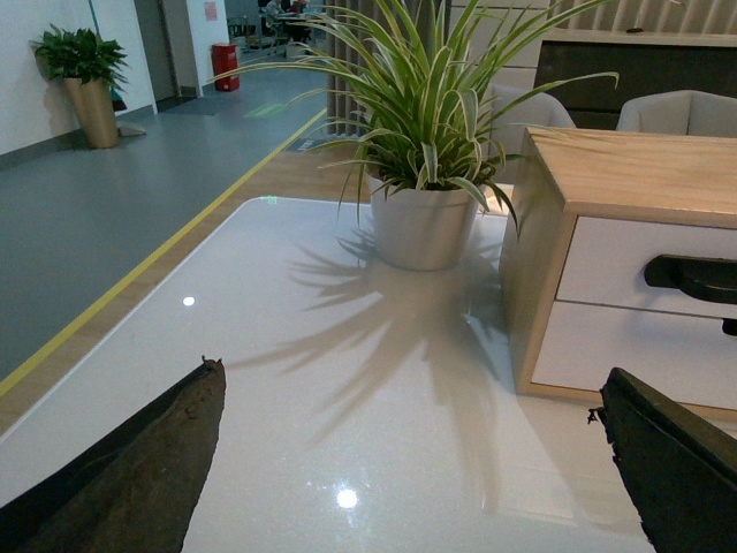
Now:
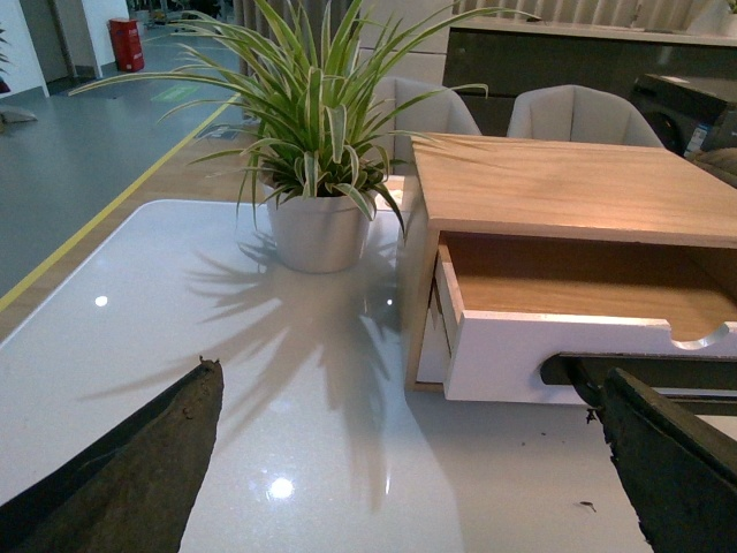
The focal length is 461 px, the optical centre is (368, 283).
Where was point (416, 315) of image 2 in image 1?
[536, 309]
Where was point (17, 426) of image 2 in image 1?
[139, 392]
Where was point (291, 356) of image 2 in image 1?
[395, 348]
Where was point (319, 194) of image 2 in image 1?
[429, 187]
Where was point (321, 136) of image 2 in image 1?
[434, 128]
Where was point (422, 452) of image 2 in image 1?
[539, 456]
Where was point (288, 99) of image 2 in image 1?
[400, 93]
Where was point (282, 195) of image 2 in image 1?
[391, 187]
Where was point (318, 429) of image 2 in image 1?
[426, 422]
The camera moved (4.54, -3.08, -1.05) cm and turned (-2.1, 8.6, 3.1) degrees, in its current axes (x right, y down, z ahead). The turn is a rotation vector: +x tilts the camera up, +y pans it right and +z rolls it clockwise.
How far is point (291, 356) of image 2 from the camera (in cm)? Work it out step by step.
In image 1: (395, 348)
Lens distortion: small
Without the rotation = (395, 348) rotated by (2.1, -8.6, -3.1) degrees = (329, 331)
Disparity in x = 329 - 291 = 38 px
Pixels from centre = 329 - 368 = -39 px
Depth = (focal length * move right - pixels from centre * move ahead) / disparity = (461 * 4.54 - (-39) * (-1.05)) / 38 = (2092.94 - 40.95) / 38 = 2051.99 / 38 = 54.0 cm
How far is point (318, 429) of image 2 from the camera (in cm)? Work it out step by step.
In image 1: (426, 422)
Lens distortion: small
Without the rotation = (426, 422) rotated by (2.1, -8.6, -3.1) degrees = (363, 401)
Disparity in x = 363 - 318 = 45 px
Pixels from centre = 363 - 368 = -5 px
Depth = (focal length * move right - pixels from centre * move ahead) / disparity = (461 * 4.54 - (-5) * (-1.05)) / 45 = (2092.94 - 5.25) / 45 = 2087.69 / 45 = 46.4 cm
